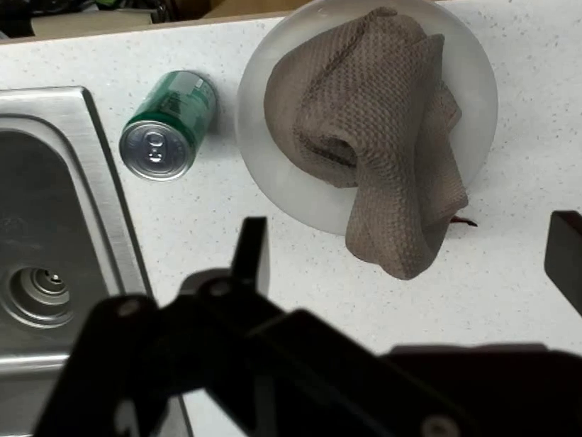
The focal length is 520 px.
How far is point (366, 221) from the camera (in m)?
0.387
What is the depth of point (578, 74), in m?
0.464
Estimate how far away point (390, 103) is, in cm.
35.0
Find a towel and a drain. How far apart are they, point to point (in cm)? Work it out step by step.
Towel: pixel (361, 106), depth ≈ 35.0 cm
Drain: pixel (33, 294), depth ≈ 76.9 cm
Difference in the image plane ≈ 49.9 cm
Depth difference = 76.9 - 35.0 = 41.9 cm
Straight-line distance = sqrt(difference in the image plane^2 + depth difference^2) = sqrt(49.9^2 + 41.9^2) = 65.2 cm
